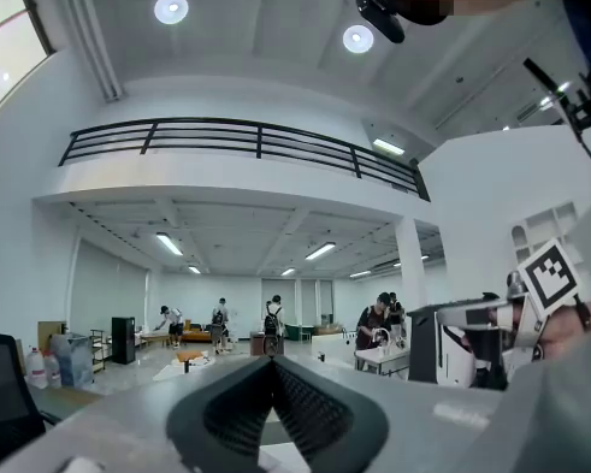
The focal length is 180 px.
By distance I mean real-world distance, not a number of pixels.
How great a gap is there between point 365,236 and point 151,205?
3995mm

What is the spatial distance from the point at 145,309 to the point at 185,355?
2925mm

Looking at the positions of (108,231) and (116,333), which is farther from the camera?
(108,231)

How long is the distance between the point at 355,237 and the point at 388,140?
123.44 inches

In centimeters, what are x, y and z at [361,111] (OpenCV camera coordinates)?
(141.8, -260.6, 345.3)

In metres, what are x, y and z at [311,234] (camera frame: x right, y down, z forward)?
(0.315, -0.049, 3.666)

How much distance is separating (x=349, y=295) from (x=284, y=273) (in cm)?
260.1

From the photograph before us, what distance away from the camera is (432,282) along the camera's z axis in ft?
14.648

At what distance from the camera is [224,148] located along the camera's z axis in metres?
2.119

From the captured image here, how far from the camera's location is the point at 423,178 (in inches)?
121.80

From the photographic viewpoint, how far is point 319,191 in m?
2.108

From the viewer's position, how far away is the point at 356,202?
2.245 metres

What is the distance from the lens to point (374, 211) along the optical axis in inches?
94.71

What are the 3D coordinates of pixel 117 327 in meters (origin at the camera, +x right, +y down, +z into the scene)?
(-3.611, 1.781, 2.324)

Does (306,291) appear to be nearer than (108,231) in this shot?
No

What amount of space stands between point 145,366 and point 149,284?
114.35 inches

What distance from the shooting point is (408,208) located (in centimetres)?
258.9

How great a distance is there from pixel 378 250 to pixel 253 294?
4137 mm

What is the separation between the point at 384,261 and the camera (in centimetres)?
545.4

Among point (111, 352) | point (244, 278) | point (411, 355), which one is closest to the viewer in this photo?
point (411, 355)

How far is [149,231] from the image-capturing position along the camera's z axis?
9.436 ft

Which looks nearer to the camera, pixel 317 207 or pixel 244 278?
pixel 317 207

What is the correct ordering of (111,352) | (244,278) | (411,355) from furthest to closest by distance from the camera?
1. (244,278)
2. (111,352)
3. (411,355)
